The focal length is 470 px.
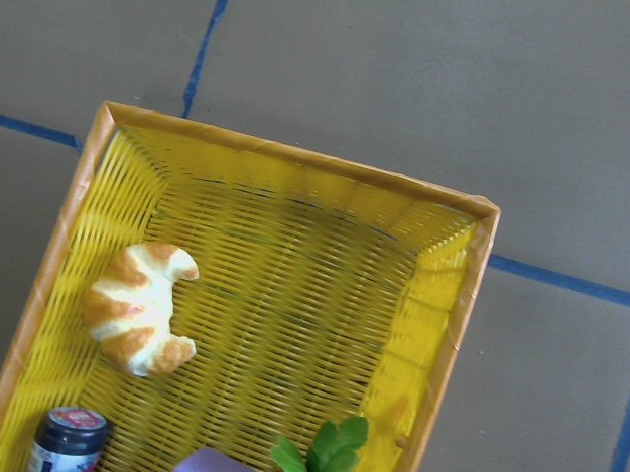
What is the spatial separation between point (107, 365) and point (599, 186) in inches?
16.01

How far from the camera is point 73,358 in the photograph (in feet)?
1.189

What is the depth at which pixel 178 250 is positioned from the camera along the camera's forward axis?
0.349 m

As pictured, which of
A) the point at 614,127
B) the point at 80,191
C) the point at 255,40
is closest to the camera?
the point at 80,191

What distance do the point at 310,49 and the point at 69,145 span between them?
227 mm

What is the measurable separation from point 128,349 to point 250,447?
11.8 cm

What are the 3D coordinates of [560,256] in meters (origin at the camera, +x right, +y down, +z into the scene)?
(0.184, 0.015, 0.346)

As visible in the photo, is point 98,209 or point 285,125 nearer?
point 98,209

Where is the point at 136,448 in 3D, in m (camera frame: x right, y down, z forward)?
(-0.139, 0.166, 0.363)

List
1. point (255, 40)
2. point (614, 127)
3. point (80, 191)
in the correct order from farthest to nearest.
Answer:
point (255, 40) → point (614, 127) → point (80, 191)

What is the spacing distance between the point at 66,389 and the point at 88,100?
0.246 meters

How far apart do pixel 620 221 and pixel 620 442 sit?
6.25 inches

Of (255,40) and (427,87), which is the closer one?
(427,87)

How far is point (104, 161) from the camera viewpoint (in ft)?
1.107

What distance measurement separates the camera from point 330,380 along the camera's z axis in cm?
35.3

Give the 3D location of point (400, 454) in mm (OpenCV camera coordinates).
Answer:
(54, 138, 293)

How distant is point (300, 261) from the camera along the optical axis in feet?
1.193

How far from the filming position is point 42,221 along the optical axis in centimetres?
40.6

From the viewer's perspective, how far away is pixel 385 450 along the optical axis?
30.6 centimetres

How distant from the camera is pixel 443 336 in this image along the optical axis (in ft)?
0.967

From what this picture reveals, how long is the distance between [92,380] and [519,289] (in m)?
0.341

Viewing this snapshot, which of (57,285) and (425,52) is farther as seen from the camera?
(425,52)

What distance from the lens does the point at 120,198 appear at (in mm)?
356
